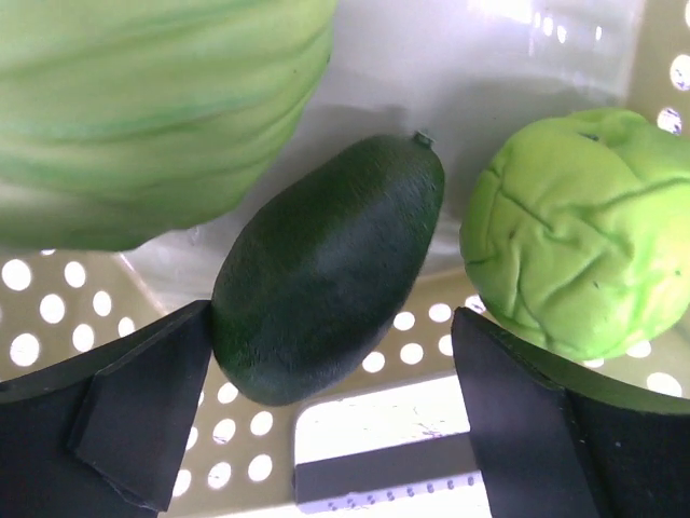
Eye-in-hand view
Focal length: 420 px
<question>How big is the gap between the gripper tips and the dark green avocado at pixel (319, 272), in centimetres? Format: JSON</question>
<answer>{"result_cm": 4.2}</answer>
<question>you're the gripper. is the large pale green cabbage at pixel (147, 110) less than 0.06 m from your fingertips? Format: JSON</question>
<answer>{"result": false}</answer>
